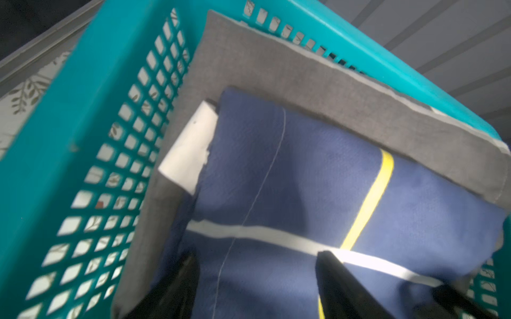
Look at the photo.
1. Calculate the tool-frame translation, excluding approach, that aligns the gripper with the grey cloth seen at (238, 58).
left: 0.9 centimeters / up: 9.0 centimeters
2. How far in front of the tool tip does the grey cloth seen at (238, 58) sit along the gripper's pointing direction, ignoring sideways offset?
5.1 centimeters
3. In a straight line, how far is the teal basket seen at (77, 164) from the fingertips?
9.0 centimeters
